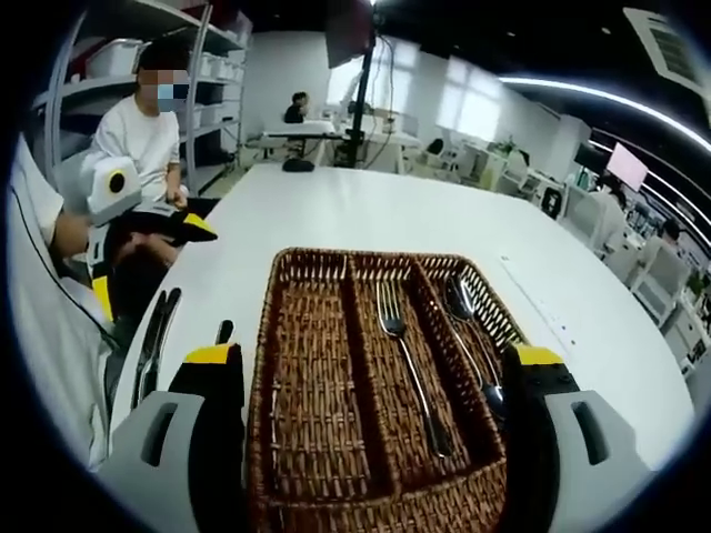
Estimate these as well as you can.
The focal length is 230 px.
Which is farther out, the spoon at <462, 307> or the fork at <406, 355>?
the spoon
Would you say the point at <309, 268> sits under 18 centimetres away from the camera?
no
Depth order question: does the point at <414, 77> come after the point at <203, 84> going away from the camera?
yes
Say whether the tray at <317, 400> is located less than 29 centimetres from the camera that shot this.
yes
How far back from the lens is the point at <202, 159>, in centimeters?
231.8 centimetres
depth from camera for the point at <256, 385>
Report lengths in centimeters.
12.9 centimetres
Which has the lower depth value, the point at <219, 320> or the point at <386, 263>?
the point at <219, 320>
